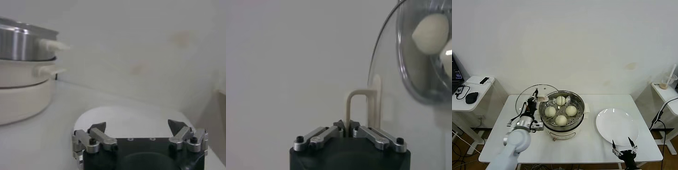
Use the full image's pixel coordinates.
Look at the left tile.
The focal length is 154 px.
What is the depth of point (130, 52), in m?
0.686
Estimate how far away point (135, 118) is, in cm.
50.8
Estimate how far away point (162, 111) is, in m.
0.693
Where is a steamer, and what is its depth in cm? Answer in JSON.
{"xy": [13, 74], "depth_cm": 31.1}
